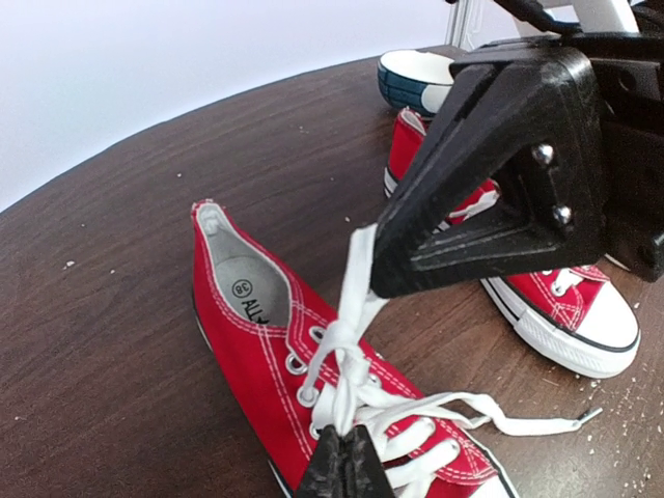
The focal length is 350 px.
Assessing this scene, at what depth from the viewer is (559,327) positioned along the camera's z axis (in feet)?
0.608

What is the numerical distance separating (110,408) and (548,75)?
0.268 meters

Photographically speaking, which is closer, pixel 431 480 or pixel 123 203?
pixel 431 480

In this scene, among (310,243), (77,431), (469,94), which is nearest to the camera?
(469,94)

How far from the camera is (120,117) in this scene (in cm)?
37.0

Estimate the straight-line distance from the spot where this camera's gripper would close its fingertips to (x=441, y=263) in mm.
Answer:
60

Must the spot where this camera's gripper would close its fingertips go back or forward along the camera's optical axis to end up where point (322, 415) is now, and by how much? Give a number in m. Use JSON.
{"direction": "forward", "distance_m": 0.036}

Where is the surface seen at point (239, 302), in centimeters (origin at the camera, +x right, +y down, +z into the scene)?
(-6.3, 2.7, 21.0)

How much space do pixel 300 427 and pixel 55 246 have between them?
299mm

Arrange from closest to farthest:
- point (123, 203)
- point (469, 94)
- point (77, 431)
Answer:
point (469, 94) → point (77, 431) → point (123, 203)

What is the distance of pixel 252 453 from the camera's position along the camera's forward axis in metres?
0.171

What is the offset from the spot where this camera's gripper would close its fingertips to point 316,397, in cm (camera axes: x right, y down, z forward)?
(-1.1, 0.4, 4.2)

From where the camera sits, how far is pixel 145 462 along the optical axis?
0.527 ft

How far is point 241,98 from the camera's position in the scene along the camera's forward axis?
426mm

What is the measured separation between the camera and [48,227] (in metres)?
0.276

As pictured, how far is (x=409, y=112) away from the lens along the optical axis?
25.6 cm

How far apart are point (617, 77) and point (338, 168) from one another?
0.911 ft

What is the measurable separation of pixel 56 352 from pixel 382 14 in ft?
2.198

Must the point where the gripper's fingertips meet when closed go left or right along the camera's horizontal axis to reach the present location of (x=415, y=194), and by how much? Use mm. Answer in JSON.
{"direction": "right", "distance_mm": 20}

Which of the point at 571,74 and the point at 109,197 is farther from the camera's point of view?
the point at 109,197

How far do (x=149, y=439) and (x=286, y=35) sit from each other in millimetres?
526

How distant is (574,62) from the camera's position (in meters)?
0.065

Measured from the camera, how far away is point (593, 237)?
0.089 metres

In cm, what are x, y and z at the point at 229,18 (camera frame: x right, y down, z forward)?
(-15.0, -32.5, 37.9)

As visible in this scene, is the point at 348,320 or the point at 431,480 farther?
the point at 431,480

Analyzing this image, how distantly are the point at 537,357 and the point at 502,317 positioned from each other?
1.52 inches

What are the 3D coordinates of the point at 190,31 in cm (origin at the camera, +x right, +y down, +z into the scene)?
(-19.5, -29.5, 35.9)
